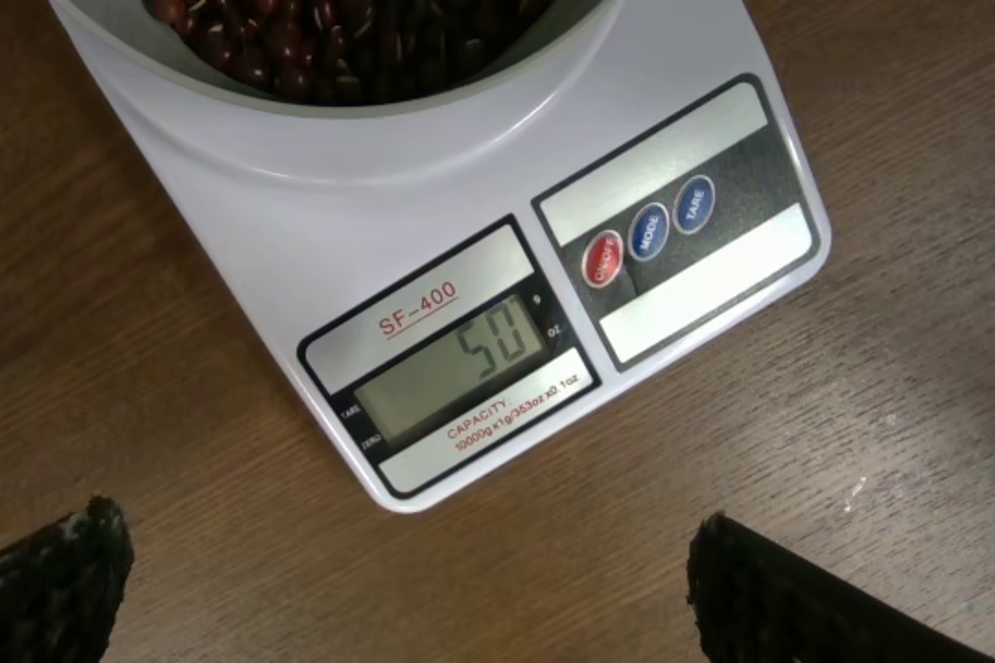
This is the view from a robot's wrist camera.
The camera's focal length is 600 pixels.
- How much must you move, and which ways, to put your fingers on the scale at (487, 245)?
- 18 millimeters right; 23 millimeters up; 82 millimeters forward.
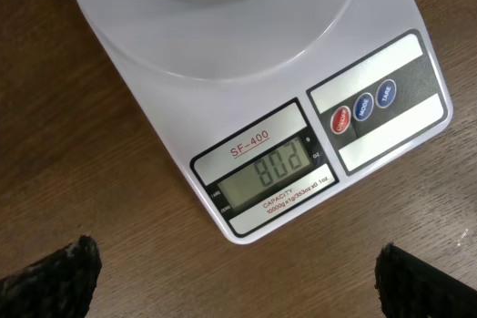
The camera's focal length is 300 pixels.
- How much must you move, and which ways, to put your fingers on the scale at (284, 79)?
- 22 millimeters right; 39 millimeters up; 86 millimeters forward.
